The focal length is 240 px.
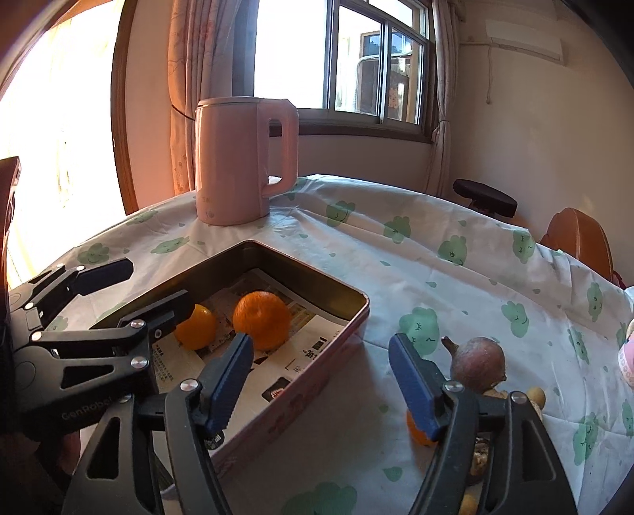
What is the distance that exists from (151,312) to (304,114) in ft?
4.506

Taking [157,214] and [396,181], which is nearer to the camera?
[157,214]

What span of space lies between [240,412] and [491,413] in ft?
0.497

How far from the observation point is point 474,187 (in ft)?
5.249

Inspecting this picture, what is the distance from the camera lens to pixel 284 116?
1.015 feet

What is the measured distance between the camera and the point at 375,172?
5.351ft

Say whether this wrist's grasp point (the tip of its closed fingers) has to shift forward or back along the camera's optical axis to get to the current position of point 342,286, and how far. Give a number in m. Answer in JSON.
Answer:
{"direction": "forward", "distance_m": 0.066}

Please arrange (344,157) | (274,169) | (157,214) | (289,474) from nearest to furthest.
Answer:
1. (289,474)
2. (157,214)
3. (274,169)
4. (344,157)

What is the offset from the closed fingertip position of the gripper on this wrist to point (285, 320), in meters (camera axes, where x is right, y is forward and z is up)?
(-0.028, 0.058, -0.001)

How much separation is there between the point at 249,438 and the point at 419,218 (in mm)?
354

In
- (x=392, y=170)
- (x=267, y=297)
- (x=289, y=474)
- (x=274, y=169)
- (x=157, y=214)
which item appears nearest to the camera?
(x=289, y=474)

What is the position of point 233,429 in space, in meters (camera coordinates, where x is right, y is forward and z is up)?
(-0.058, 0.131, -0.105)

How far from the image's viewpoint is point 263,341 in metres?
0.183

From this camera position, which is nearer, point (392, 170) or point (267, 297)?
point (267, 297)

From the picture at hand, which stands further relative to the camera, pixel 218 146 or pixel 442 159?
pixel 442 159

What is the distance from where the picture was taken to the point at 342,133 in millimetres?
1293

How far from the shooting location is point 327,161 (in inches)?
53.01

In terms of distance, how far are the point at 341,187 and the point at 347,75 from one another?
1.384m

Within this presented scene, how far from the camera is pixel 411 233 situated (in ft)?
1.132

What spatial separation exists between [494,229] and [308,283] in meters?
0.298

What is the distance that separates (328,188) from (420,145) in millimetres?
1902

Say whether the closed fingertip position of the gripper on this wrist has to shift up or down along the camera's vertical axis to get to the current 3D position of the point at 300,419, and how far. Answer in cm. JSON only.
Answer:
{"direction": "down", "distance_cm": 6.3}

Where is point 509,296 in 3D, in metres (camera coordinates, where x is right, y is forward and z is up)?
(0.254, 0.251, -0.032)

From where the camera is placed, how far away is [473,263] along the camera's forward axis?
0.979 ft

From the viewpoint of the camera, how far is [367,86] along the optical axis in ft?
4.338

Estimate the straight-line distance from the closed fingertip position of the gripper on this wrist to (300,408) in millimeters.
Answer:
54

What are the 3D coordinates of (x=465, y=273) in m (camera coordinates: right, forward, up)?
(0.195, 0.284, 0.000)
